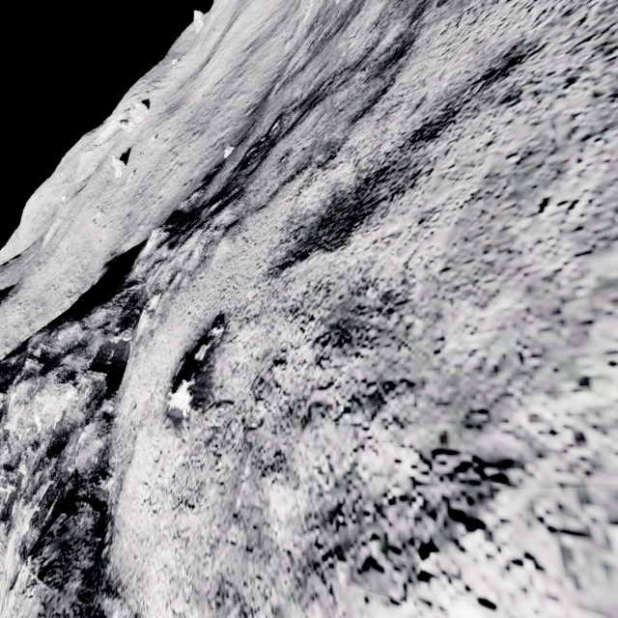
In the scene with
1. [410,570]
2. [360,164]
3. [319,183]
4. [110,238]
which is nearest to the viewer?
[410,570]

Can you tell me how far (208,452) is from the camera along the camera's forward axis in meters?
2.03

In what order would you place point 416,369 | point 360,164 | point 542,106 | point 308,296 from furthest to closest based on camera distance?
point 360,164, point 308,296, point 542,106, point 416,369

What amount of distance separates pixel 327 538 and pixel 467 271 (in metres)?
1.17

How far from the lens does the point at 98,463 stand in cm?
329

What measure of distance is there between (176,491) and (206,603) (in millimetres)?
710

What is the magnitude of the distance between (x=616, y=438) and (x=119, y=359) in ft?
16.6

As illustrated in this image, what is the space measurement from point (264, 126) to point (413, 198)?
16.3 feet

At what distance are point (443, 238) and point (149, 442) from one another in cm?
275

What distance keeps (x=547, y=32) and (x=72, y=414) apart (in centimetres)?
592

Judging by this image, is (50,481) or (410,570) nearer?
(410,570)

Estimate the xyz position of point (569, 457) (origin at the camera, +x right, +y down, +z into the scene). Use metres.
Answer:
(0.66, 0.38, 0.79)

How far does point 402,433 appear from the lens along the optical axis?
3.67 feet

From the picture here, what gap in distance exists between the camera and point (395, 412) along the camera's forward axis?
117cm

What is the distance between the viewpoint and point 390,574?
3.18 feet

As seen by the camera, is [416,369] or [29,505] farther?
[29,505]

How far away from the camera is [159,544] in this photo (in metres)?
2.05

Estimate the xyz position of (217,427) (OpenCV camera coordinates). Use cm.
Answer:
(-61, 79, 205)

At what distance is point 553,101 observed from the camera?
1.29 m

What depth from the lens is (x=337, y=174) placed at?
2.44 m

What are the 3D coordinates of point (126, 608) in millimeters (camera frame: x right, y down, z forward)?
(-1277, 2092, 2156)

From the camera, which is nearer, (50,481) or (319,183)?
(319,183)

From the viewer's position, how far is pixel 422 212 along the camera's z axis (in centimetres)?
153
